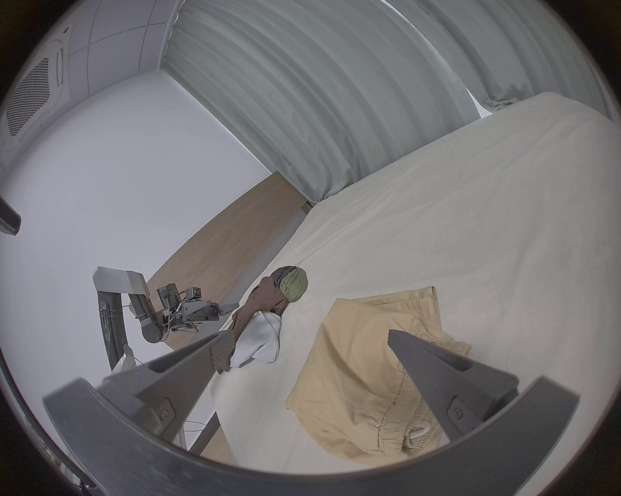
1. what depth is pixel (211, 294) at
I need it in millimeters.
The depth is 883 millimeters.
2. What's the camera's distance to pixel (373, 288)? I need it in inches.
Roughly 13.6 inches.
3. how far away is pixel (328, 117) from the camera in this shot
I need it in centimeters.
About 95.7 centimeters from the camera.
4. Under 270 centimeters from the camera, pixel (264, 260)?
yes
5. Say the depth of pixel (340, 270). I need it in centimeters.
Roughly 48.8 centimeters from the viewpoint.
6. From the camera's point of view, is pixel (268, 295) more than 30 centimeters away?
yes
